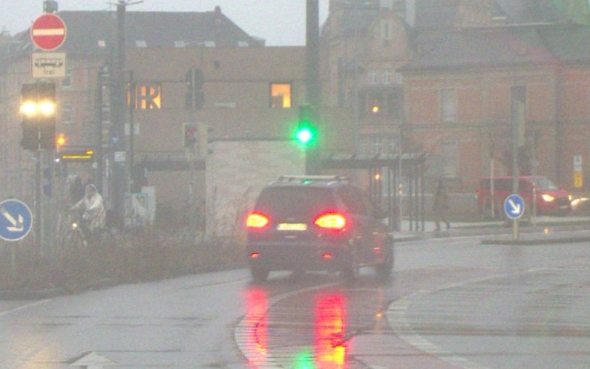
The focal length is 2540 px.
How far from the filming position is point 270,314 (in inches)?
1700

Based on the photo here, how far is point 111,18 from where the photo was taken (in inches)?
1627

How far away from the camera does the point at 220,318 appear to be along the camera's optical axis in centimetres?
3710

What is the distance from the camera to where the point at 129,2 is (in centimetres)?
4130

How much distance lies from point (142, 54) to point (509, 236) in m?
24.2

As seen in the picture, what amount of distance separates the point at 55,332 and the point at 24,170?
94.8 inches

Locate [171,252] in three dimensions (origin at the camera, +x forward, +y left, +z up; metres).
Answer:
(37.04, 1.80, -0.99)

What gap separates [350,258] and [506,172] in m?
21.7

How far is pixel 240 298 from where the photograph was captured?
3710cm

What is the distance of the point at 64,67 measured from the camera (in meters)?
41.2

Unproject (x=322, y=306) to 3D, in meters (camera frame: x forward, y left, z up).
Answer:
(37.18, -0.40, -1.76)

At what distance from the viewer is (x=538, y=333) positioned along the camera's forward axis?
6402 centimetres

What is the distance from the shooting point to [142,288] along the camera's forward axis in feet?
122

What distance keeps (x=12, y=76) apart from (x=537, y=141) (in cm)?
2905

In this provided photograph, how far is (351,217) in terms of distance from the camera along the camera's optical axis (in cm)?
4304

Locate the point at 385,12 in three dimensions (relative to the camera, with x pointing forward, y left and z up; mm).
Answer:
(41426, -1461, 2772)
